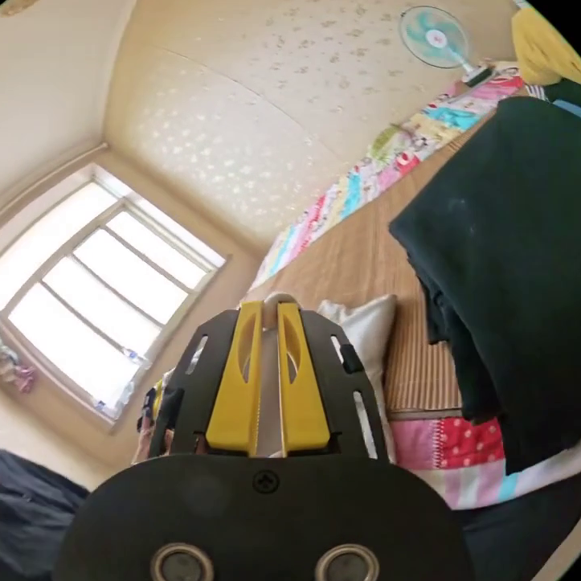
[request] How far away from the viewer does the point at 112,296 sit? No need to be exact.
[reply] 77 in.
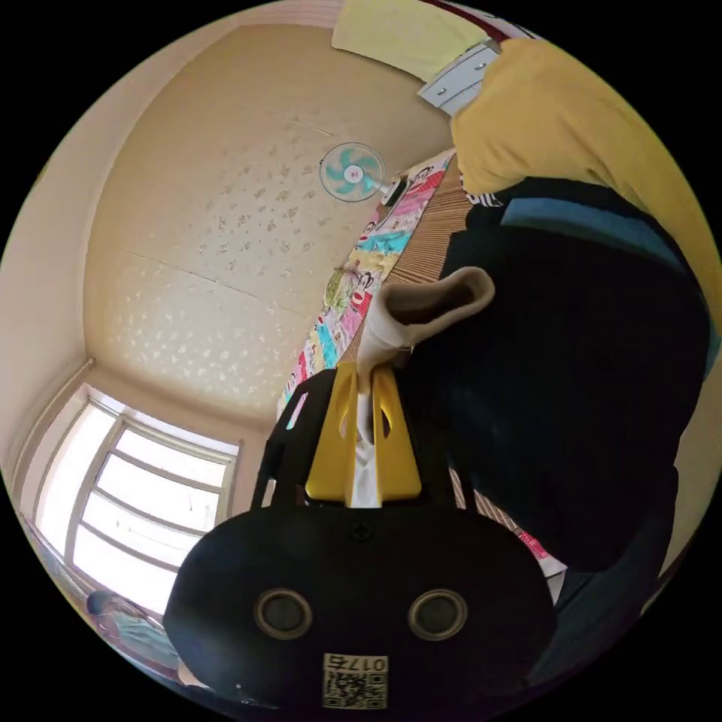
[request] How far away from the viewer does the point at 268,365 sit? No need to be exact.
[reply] 85 in.
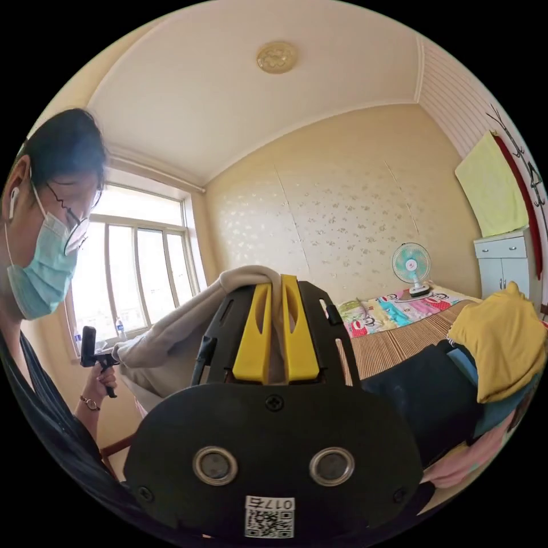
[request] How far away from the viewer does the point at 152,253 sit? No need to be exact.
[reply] 83 in.
